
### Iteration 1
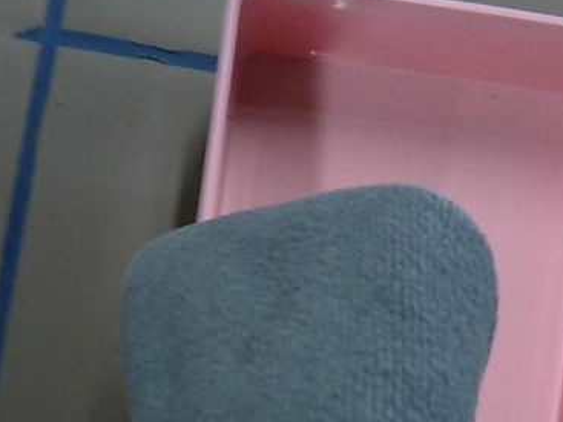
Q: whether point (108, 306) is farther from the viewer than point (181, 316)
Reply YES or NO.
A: YES
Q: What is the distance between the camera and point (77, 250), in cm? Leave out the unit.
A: 40.5
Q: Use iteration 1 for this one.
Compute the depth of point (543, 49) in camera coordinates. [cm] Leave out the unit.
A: 36.8
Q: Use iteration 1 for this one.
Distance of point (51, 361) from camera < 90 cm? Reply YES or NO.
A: YES

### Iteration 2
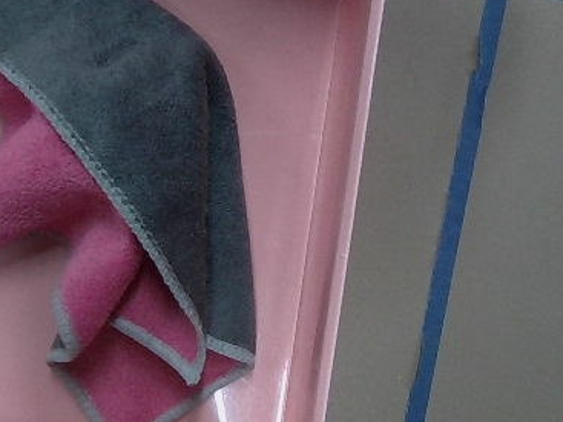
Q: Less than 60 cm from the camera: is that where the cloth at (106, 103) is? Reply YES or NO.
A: YES
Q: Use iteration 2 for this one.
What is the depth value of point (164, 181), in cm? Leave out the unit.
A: 30.4
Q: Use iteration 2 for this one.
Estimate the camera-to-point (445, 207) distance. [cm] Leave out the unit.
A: 35.2
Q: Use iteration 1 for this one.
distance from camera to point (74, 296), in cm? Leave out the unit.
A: 40.5
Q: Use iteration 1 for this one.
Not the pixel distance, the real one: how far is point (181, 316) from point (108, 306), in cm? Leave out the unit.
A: 25.7
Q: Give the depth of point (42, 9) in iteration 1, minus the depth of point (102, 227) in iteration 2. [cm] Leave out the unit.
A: 8.8
